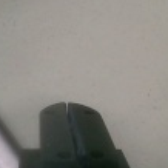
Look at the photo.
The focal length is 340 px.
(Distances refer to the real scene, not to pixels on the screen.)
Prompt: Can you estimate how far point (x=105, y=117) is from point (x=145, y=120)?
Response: 1.4 cm

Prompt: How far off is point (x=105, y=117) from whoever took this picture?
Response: 12.0 cm

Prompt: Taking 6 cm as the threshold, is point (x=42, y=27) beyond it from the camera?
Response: yes

